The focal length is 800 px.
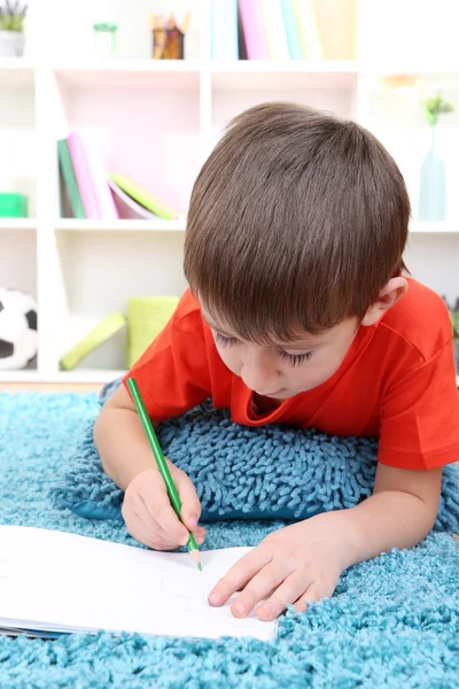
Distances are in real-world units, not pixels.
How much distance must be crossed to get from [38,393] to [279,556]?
3.90ft

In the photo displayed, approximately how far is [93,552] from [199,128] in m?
1.79

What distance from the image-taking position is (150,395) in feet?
3.11

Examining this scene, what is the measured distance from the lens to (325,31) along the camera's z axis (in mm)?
2250

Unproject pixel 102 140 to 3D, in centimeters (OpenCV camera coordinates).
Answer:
(-37, -59, 231)

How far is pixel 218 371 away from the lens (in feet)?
2.95

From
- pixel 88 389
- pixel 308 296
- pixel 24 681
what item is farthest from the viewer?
pixel 88 389

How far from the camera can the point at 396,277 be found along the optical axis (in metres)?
0.72

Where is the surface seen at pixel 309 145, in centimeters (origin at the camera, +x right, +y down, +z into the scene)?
(7, -16, 66)

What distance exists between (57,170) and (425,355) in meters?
1.52

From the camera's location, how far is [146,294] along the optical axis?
7.73 feet

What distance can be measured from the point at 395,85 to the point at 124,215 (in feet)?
2.70

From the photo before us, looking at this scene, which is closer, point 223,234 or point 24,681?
point 24,681

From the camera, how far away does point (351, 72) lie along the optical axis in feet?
6.81

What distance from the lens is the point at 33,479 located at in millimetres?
1069

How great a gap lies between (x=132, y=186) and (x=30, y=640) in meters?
1.70

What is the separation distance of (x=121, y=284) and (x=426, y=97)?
103cm

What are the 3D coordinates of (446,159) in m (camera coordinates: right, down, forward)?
(0.63, -0.53, 2.30)

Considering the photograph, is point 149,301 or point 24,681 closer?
point 24,681

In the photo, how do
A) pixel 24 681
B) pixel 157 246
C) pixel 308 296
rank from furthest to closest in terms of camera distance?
pixel 157 246, pixel 308 296, pixel 24 681

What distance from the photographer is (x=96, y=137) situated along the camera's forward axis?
2311mm

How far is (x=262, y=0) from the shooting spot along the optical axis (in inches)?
80.4

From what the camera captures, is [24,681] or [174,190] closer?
[24,681]
